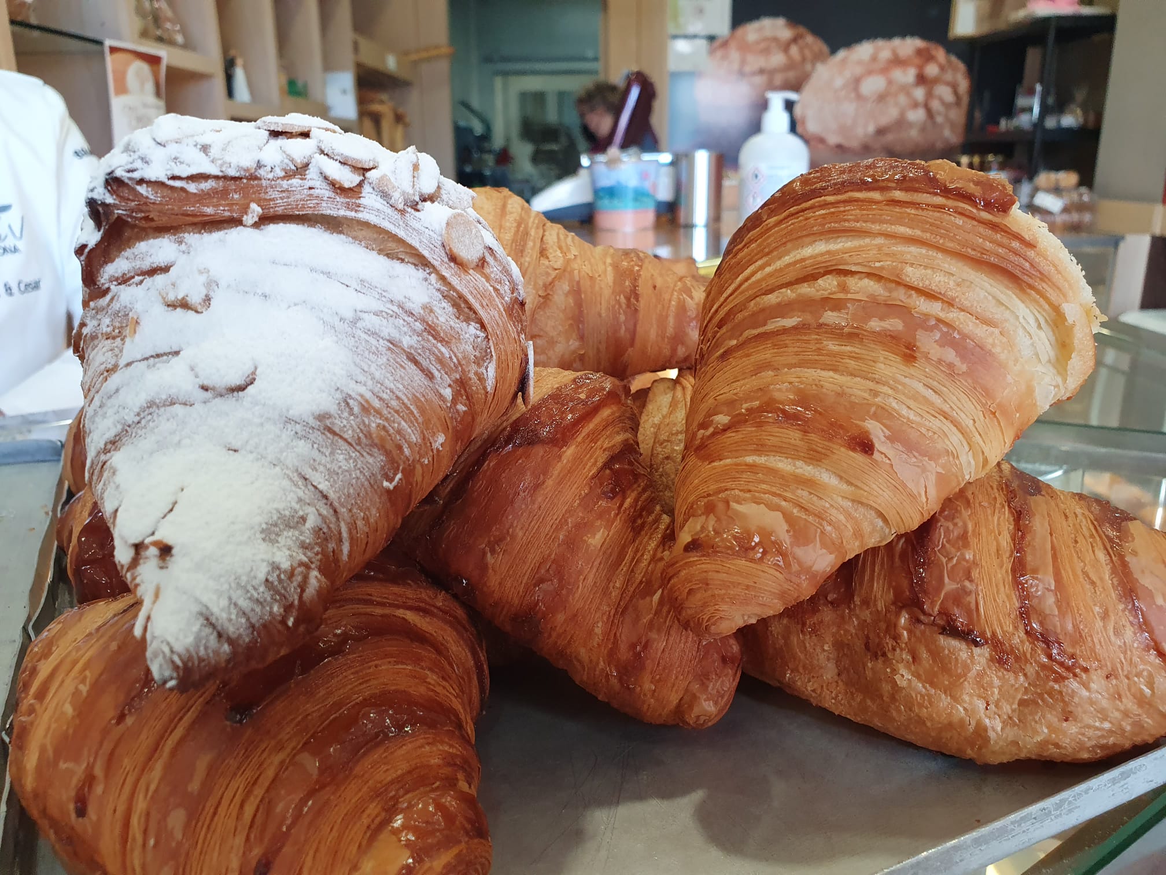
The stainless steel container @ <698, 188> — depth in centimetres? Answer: It's 174 cm away.
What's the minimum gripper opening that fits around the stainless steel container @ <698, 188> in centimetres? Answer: Around 7 cm across.
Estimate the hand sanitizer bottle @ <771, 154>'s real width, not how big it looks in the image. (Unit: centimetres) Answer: 8 cm
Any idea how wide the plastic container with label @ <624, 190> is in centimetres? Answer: Somewhere near 9 cm.
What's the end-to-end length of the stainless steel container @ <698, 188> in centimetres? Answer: Roughly 13 cm.
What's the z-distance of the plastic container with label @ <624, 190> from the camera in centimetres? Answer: The camera is 152 cm from the plastic container with label @ <624, 190>.
